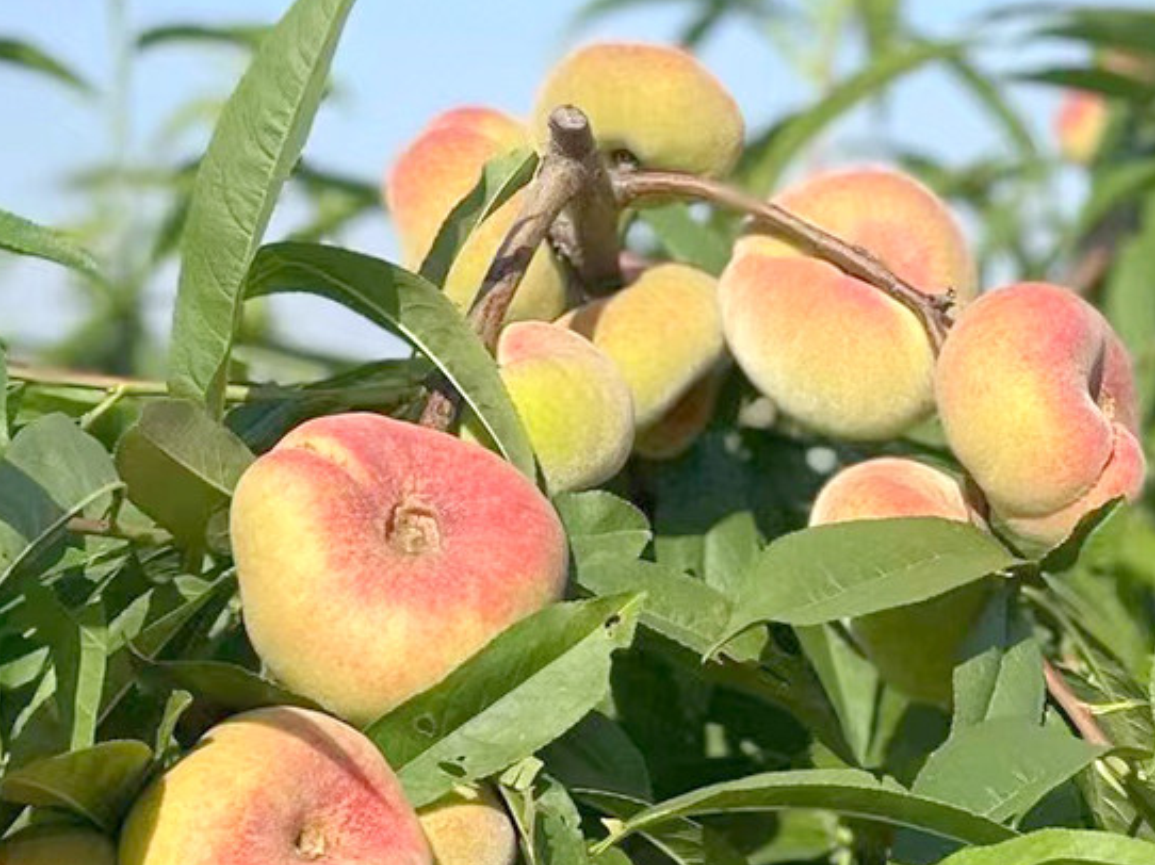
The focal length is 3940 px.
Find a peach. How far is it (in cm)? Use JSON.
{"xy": [384, 557], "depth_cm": 81.4}
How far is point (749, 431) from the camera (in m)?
1.05
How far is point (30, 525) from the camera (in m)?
0.81
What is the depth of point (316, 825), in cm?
79.8
